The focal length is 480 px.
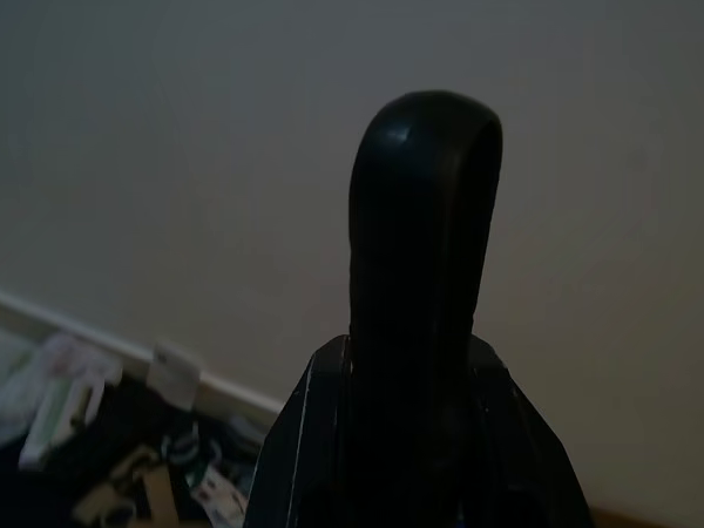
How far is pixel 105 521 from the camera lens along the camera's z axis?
64.6 centimetres

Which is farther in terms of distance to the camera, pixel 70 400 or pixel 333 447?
pixel 70 400

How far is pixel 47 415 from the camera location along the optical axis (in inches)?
28.26

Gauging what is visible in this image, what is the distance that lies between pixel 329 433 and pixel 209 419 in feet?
2.622

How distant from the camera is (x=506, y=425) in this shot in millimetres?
68

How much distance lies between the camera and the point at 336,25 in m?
0.433

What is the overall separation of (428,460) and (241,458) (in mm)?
752

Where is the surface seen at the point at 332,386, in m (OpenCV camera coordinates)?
(-0.003, 0.019, 0.077)

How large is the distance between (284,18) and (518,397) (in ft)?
1.497

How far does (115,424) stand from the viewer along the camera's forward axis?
0.743 meters

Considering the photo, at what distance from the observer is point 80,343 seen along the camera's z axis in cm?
80.5

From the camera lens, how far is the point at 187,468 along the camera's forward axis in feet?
2.370

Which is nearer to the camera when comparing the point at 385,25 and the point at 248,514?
the point at 248,514

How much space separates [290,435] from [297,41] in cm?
45.2

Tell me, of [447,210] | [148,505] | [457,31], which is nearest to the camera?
[447,210]

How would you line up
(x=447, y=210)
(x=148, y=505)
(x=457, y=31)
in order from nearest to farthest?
(x=447, y=210)
(x=457, y=31)
(x=148, y=505)

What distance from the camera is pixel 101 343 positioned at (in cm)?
80.4

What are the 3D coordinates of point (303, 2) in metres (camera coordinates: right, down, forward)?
(-0.045, -0.239, 0.432)

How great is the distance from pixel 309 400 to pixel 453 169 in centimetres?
4.1

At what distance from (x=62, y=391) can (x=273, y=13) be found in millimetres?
652

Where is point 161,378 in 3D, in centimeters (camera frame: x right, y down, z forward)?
(-31.4, 18.7, 78.9)

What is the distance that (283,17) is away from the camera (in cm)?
44.4

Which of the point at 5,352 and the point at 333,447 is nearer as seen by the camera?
the point at 333,447
